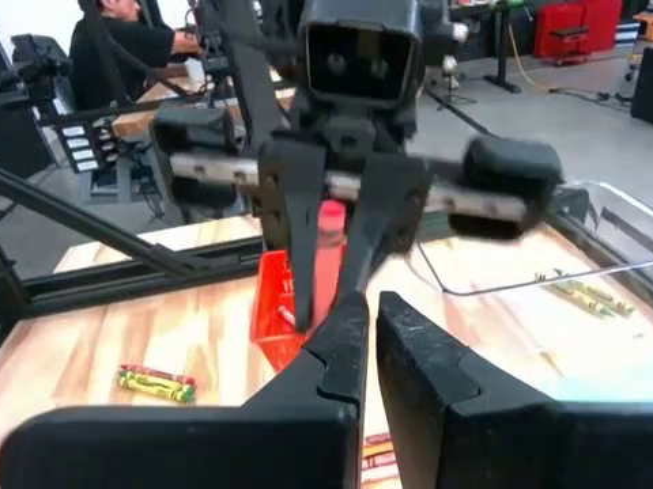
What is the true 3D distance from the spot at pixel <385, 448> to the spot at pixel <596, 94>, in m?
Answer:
4.21 m or so.
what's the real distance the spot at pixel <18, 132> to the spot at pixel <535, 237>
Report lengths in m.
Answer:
About 3.72 m, straight-line.
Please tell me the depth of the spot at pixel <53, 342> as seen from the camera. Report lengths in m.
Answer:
0.53 m from the camera.
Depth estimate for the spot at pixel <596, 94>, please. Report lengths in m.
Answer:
3.62 m.
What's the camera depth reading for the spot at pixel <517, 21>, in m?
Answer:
Looks like 4.48 m.
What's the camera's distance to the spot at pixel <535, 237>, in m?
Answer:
0.58 m or so.
